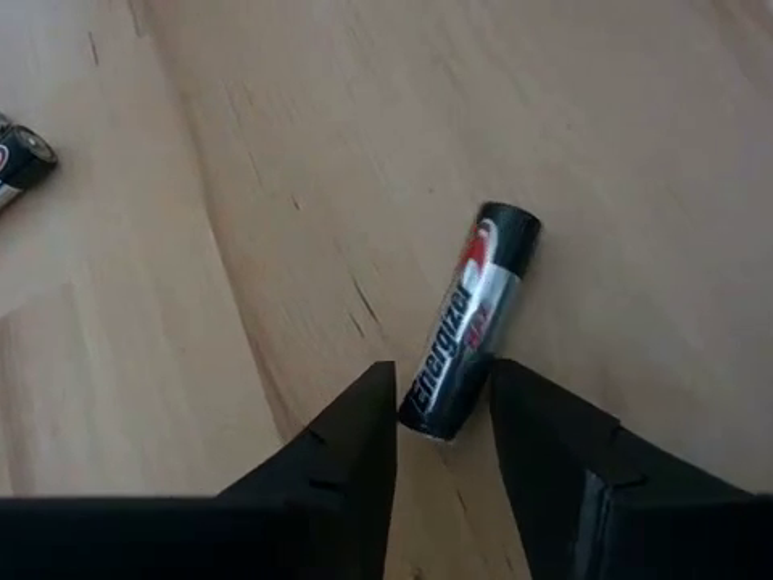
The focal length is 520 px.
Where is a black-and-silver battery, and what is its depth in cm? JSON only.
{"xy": [438, 403], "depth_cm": 10.4}
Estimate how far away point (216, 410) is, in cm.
12.8
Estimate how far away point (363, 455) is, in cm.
6.6
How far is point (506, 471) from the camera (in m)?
0.09
